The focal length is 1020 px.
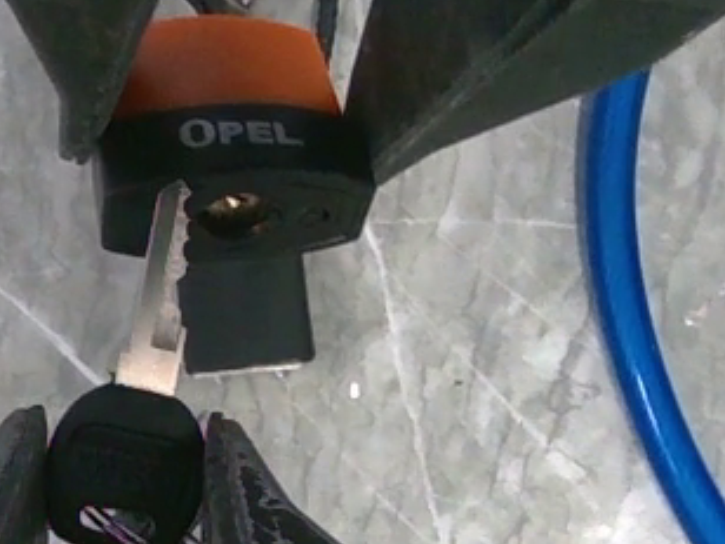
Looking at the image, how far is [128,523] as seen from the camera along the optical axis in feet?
0.444

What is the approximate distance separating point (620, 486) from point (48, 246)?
0.168 metres

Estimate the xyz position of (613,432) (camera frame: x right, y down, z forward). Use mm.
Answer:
(63, 42, 278)

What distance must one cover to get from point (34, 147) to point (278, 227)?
5.32 inches

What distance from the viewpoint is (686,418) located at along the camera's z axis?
277 millimetres

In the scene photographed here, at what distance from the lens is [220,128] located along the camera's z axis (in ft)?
0.540

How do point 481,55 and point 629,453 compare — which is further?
point 629,453

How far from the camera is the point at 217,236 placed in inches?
6.78

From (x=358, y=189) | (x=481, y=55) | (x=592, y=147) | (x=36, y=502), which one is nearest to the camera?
(x=36, y=502)

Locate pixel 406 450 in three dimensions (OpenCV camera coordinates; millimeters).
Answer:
(11, 48, 279)

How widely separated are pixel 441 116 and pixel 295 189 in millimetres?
26

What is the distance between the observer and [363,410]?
0.280 meters

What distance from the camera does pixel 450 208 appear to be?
0.914 ft

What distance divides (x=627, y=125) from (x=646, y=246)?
1.24 inches

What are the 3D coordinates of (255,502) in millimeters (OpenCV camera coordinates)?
(-11, 24, 104)

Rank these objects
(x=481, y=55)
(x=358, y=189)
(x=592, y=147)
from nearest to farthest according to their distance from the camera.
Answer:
(x=481, y=55) → (x=358, y=189) → (x=592, y=147)

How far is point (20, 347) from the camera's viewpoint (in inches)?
11.10

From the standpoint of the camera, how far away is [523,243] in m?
0.278

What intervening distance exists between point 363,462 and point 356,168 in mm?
129

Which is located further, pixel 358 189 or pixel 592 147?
pixel 592 147

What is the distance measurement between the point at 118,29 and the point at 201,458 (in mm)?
58

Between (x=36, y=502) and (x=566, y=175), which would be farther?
(x=566, y=175)

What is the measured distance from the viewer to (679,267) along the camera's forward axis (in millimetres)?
277
